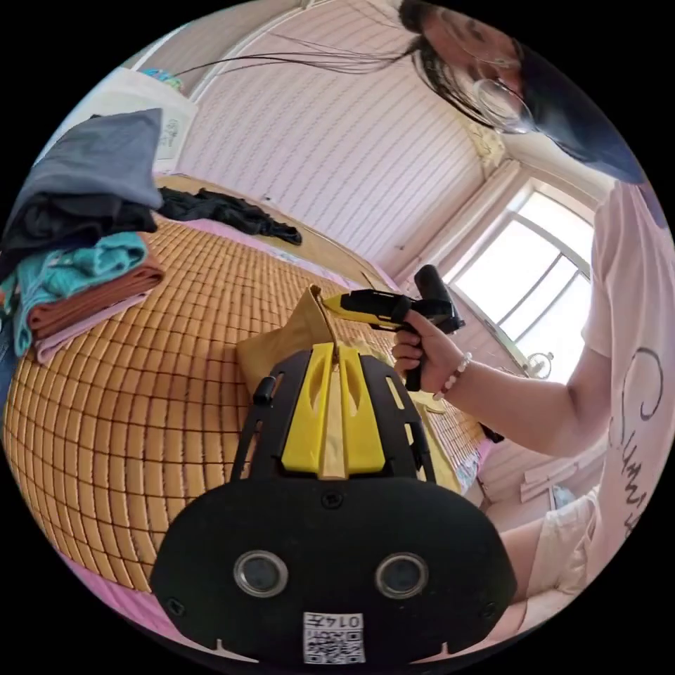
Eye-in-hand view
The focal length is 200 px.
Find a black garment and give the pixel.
(225, 211)
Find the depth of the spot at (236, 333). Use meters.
The spot at (236, 333) sits about 0.40 metres away.
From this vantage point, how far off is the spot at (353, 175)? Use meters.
Depth: 1.53 metres.
